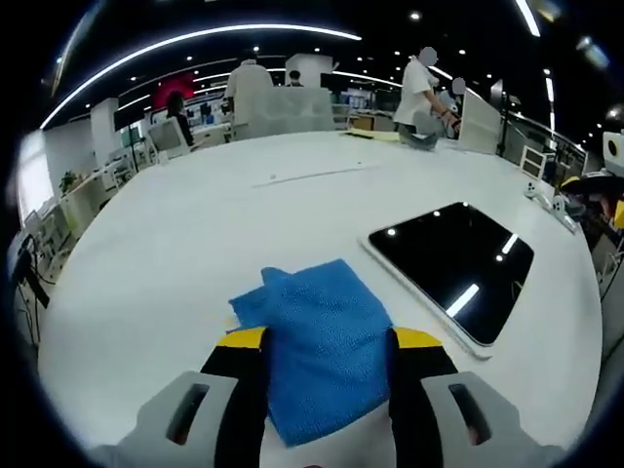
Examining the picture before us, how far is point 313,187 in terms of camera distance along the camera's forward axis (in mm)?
324

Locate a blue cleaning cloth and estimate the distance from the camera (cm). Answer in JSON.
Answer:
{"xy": [314, 343], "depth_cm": 10.4}

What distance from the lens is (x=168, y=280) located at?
0.525 feet

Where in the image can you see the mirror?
[453,265]

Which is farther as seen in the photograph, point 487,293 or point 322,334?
point 487,293

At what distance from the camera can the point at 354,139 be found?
710mm

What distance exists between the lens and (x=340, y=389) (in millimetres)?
87

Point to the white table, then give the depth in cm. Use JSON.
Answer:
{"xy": [195, 224], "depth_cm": 23.9}

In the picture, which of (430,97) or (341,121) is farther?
(341,121)

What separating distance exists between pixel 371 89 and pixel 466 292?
6655 millimetres

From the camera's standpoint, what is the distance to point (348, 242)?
21.0 centimetres

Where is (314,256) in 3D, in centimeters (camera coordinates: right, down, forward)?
(-0.8, 1.7, 19.3)

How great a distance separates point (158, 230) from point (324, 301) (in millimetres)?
264

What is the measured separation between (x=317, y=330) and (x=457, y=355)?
0.104 m

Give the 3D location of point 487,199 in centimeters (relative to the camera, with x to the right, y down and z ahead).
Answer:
(34.9, -8.3, 32.8)

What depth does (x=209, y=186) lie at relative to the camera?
0.346 meters

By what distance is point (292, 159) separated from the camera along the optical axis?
1.534ft

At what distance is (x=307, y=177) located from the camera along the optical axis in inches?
14.21

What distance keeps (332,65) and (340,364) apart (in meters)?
6.736
